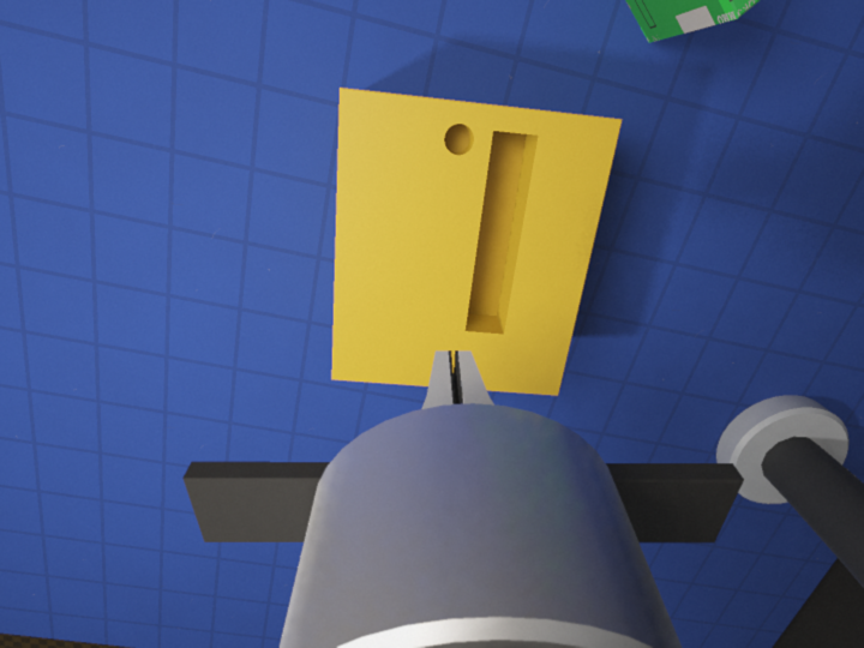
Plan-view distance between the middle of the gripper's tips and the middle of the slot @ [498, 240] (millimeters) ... 36
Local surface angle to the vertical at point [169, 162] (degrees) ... 90
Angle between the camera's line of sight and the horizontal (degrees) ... 67
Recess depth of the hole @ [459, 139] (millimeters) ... 16
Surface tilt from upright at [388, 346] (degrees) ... 90
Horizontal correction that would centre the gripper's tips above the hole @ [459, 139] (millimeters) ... 69
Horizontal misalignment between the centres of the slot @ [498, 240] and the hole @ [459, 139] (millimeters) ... 51
